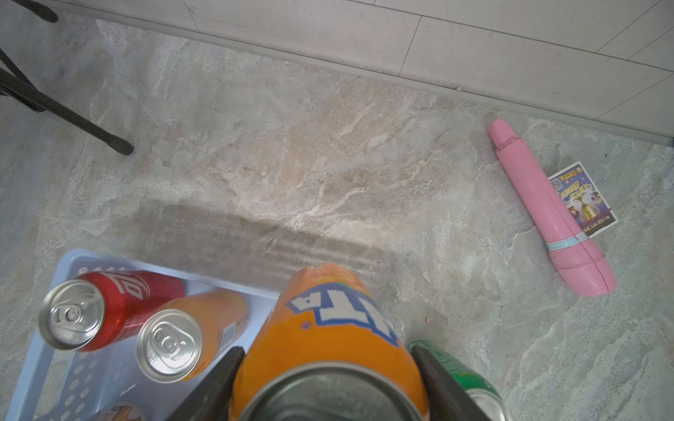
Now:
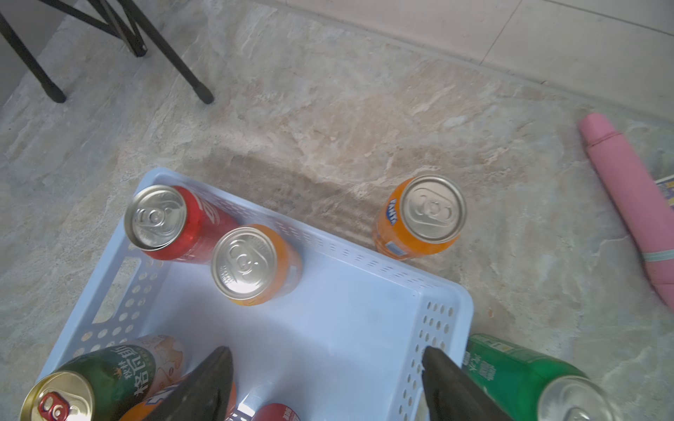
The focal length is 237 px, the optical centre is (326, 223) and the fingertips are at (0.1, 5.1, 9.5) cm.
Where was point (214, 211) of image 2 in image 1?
[141, 284]
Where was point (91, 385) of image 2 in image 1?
out of view
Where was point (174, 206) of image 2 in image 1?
[91, 298]
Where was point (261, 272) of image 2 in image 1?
[188, 350]
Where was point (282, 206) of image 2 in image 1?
[221, 251]
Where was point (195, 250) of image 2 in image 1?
[127, 331]
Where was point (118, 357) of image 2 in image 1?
out of view
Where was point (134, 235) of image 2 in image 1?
[54, 336]
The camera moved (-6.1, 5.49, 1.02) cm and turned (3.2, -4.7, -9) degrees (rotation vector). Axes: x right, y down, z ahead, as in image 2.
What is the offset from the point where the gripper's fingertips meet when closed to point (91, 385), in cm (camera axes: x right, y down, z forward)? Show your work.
Same point in image 1: out of view, so can't triangulate
Estimated depth ≈ 18.4 cm
Right of the camera ≈ -18.3 cm
Down from the camera ≈ 11.7 cm
Offset = (right, down, depth) − fingertips = (-18.3, 11.7, 18.4) − (0.1, 5.1, 9.5) = (-18.4, 6.6, 8.9) cm
Would the fingertips close on that exact spot? no
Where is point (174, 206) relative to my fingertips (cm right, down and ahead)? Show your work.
Same point in image 1: (91, 298)
Lens distortion: small, but non-square pixels can throw off triangulation
Estimated depth ≈ 20.7 cm
Right of the camera = (x − centre x) × depth ÷ focal length = (174 − 326) × 20.7 ÷ 237 = -13.3 cm
Down from the camera = (y − centre y) × depth ÷ focal length = (206 − 223) × 20.7 ÷ 237 = -1.5 cm
Offset = (right, down, depth) − fingertips = (-13.3, -1.5, 20.7) − (0.1, 5.1, 9.5) = (-13.4, -6.6, 11.2) cm
Would the fingertips close on that exact spot? no
